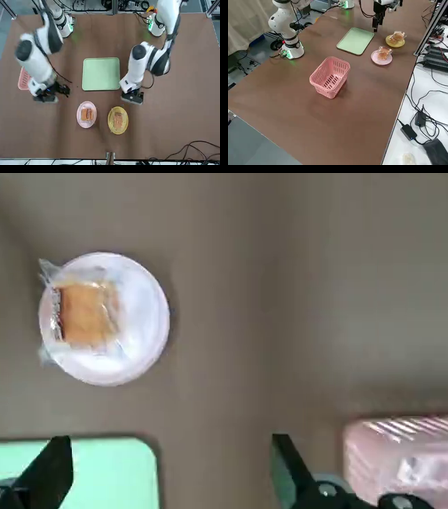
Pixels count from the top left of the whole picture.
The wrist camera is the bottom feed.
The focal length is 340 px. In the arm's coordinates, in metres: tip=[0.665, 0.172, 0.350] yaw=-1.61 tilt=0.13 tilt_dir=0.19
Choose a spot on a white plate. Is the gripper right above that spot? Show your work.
White plate: at (143, 347)
Going straight down, the gripper lands at: (196, 357)
Offset right in the picture ≈ -0.074 m
Offset up in the picture ≈ 0.017 m
Picture right, in the arm's axes = (cos(yaw), sin(yaw)) = (cos(-1.61), sin(-1.61)) = (-0.039, -0.999)
Picture up, in the arm's axes = (-sin(yaw), cos(yaw)) = (0.999, -0.039)
Move = offset right × picture right + offset up × picture up = -0.074 × (-0.039, -0.999) + 0.017 × (0.999, -0.039) = (0.020, 0.073) m
Goal = tip + move = (0.665, 0.172) + (0.020, 0.073) = (0.685, 0.245) m
Length of the move = √(0.020² + 0.073²) = 0.076 m
Lined up (within 0.02 m)? 0.076 ≥ 0.02, so no
